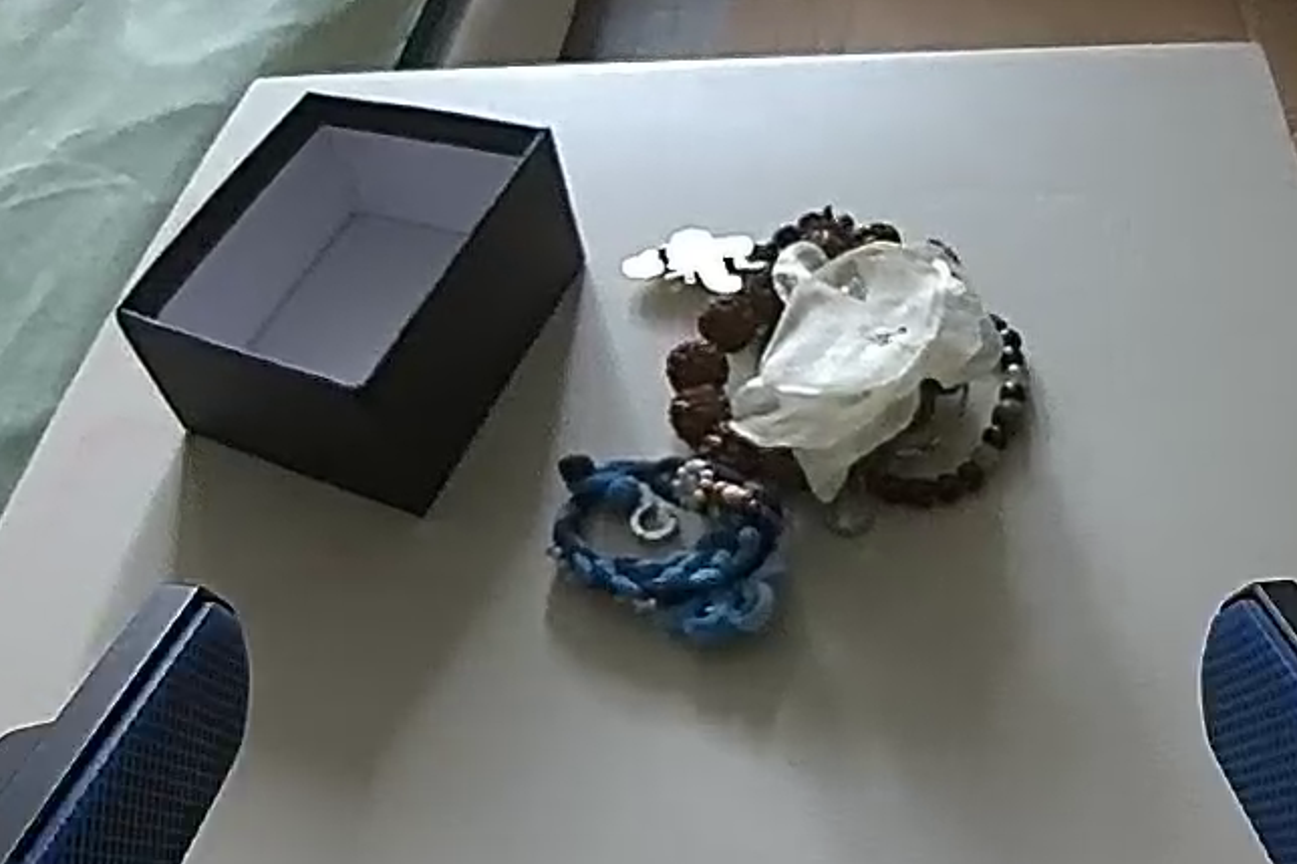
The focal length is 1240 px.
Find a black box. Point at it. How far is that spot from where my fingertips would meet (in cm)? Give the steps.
Where the fingertips would meet: pixel (729, 597), depth ≈ 12.9 cm
Black box: pixel (359, 291), depth ≈ 42.0 cm
Forward = object depth - fingertip depth = 42.0 - 12.9 = 29.1 cm
Right of the fingertips ≈ -12.6 cm
Down from the fingertips ≈ -2.4 cm
Straight-line distance = √(forward² + right² + down²) = √(29.1² + (-12.6)² + (-2.4)²) = 31.8 cm
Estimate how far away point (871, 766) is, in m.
0.276
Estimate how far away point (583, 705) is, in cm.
29.9
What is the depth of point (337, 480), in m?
0.356
